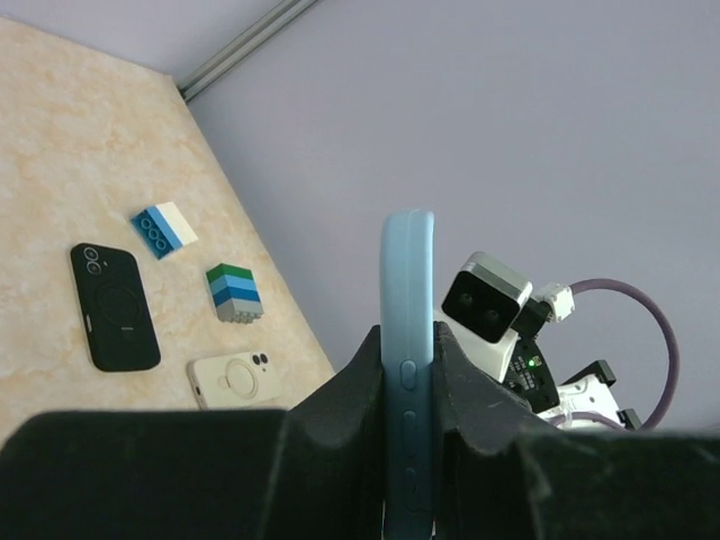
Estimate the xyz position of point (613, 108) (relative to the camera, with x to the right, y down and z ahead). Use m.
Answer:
(0.414, -0.264, 0.751)

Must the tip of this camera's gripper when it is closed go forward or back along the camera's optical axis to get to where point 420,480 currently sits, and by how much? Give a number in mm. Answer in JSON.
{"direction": "back", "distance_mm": 42}

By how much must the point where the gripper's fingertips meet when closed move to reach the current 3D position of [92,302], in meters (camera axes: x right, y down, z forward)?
(-0.298, 0.015, 0.398)

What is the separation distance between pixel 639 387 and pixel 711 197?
338mm

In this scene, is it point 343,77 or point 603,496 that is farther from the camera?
point 343,77

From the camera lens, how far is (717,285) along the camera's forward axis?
0.731 meters

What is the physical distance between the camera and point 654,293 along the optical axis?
766mm

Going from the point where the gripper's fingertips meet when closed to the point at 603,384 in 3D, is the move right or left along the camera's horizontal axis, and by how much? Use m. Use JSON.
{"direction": "right", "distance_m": 0.258}

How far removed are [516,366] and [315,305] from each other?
67.0cm

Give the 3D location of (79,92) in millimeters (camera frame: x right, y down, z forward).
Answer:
(-385, -245, 710)

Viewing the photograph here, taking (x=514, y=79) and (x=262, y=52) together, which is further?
(x=262, y=52)

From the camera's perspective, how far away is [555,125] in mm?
785

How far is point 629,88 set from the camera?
2.426ft

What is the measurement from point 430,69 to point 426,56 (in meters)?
0.022

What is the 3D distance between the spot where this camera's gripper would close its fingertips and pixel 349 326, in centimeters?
81.7

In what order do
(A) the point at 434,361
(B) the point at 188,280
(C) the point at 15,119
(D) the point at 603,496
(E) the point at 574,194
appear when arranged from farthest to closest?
(E) the point at 574,194 → (B) the point at 188,280 → (C) the point at 15,119 → (A) the point at 434,361 → (D) the point at 603,496

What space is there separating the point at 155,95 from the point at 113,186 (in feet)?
0.899

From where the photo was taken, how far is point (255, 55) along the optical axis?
948 millimetres

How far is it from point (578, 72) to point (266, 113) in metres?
0.573

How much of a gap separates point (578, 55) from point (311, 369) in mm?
690

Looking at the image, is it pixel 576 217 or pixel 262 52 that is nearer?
pixel 576 217

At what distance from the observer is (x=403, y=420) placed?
0.106 m

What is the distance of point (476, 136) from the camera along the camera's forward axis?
83.2cm

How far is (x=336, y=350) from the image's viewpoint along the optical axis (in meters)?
0.973

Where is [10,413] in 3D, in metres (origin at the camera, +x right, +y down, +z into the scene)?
(-0.292, 0.121, 0.438)

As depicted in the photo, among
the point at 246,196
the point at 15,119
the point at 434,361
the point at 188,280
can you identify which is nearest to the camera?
the point at 434,361

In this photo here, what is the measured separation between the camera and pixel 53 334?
503 mm
